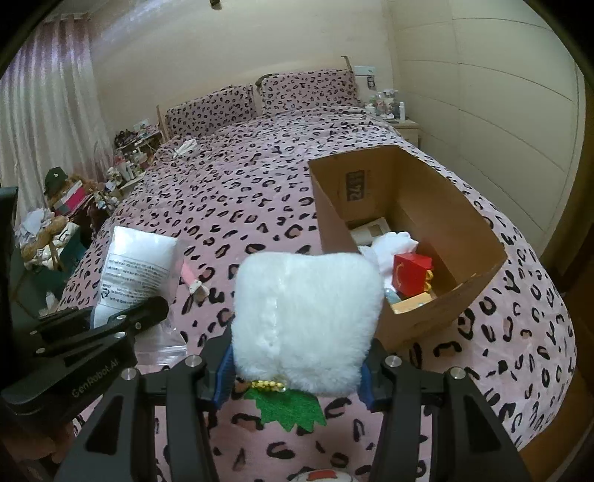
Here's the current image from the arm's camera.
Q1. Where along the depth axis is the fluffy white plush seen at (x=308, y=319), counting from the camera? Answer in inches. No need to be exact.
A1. 3 inches

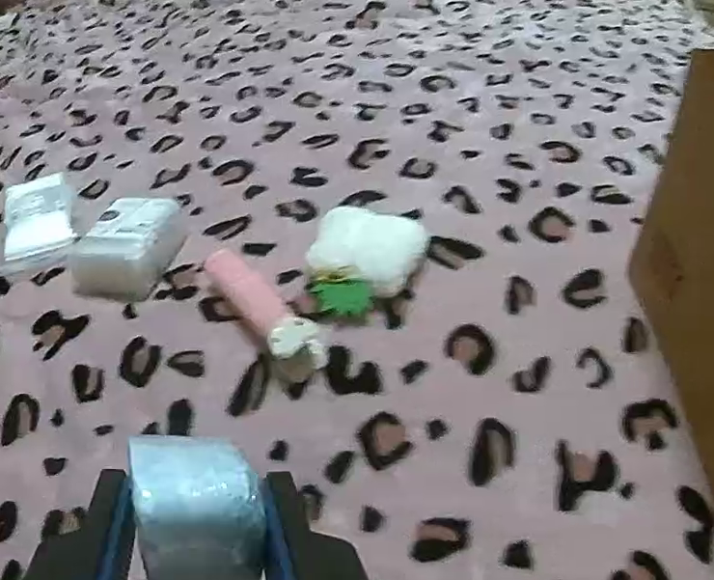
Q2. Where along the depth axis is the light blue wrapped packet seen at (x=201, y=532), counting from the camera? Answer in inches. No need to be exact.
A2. 4 inches

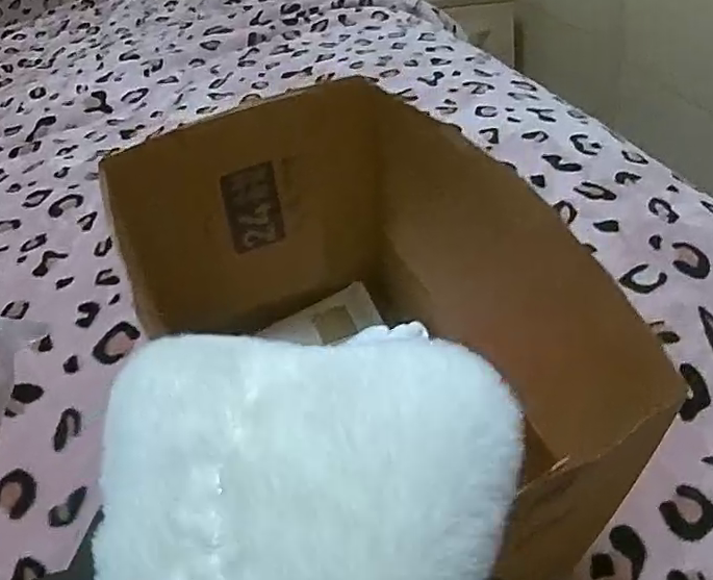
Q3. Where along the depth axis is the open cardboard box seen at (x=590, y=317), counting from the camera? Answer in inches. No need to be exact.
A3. 9 inches

